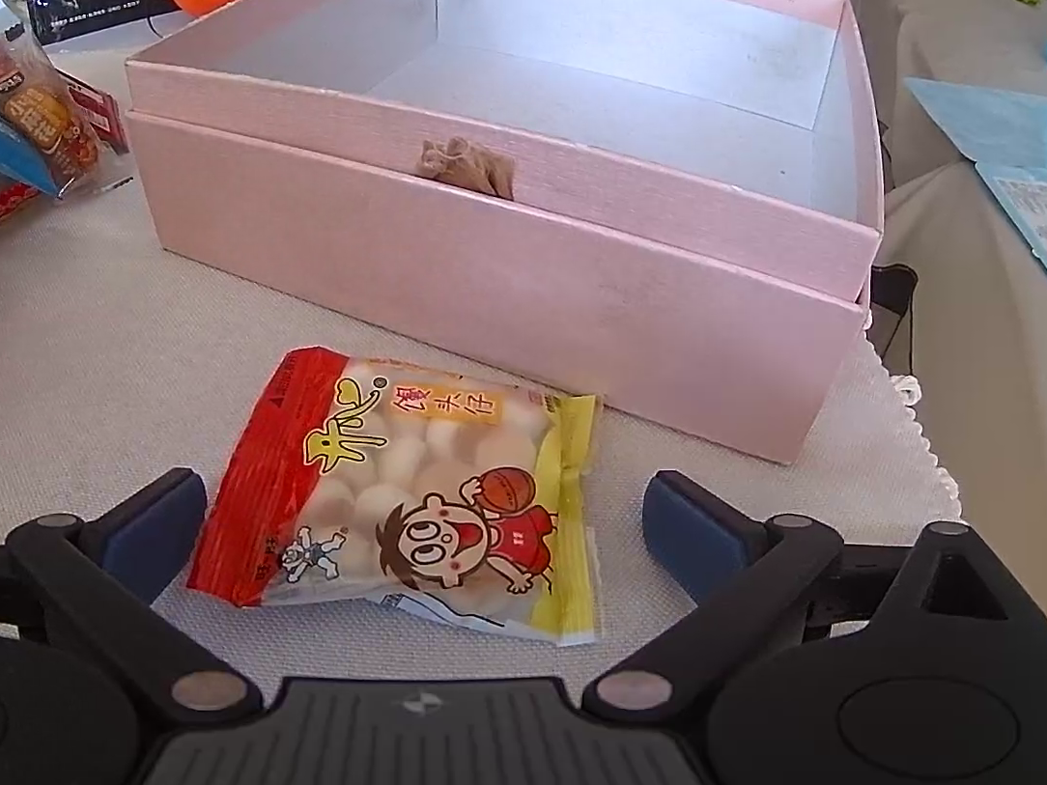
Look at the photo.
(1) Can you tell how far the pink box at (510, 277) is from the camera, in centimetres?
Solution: 16.2 cm.
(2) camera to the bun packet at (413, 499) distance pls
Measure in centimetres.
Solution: 12.6 cm.
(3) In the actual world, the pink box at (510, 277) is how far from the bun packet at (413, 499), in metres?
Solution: 0.058 m.
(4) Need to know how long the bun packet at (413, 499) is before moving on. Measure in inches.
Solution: 2.7 in.
